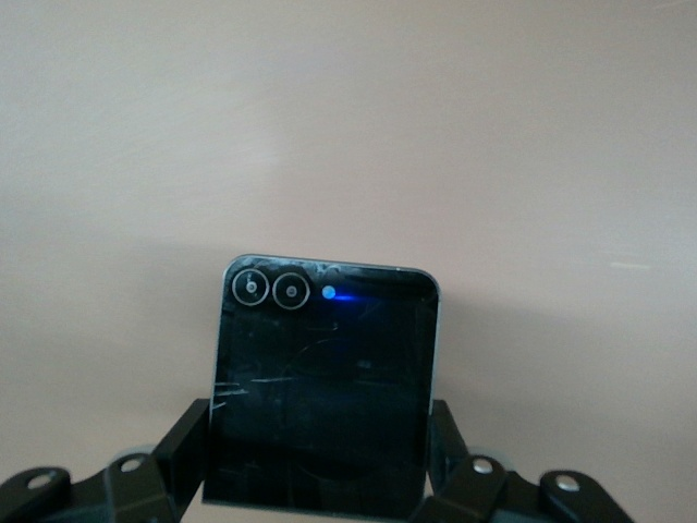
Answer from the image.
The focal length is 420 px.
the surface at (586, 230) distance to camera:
21.6 cm
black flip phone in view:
True
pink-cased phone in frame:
False
